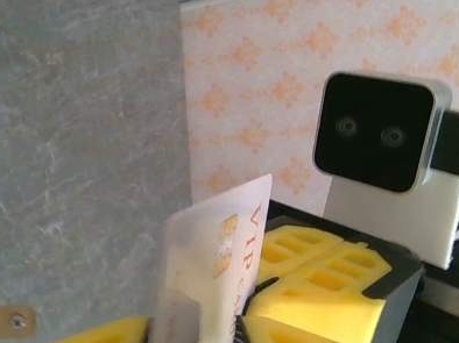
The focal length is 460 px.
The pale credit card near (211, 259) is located 2 cm from the end effector's fingertips.
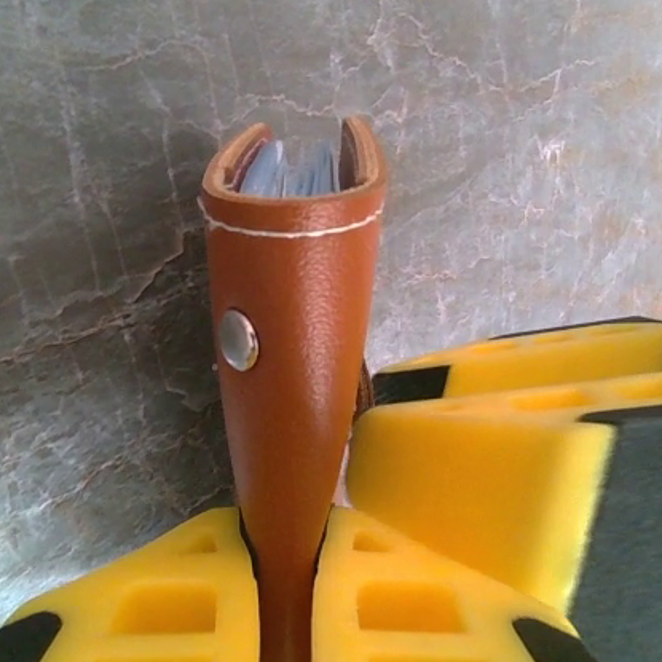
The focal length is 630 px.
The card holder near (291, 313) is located 5 cm from the end effector's fingertips.
